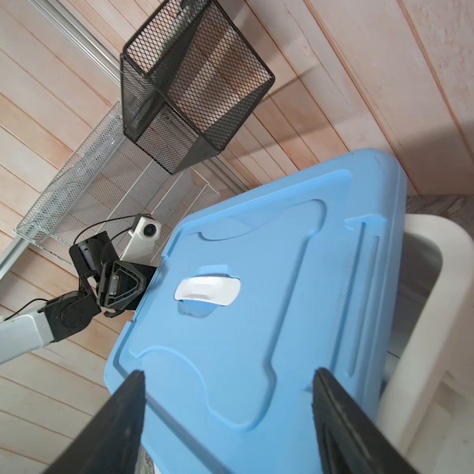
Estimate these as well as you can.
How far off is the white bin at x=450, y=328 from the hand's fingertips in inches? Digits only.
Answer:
3.9
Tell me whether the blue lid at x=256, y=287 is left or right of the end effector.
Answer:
right
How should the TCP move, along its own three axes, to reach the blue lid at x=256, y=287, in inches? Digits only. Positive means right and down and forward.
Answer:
0.9, 1.3, 3.7
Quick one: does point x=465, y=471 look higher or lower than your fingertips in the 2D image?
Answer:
lower
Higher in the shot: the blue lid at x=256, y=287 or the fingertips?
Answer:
the blue lid at x=256, y=287
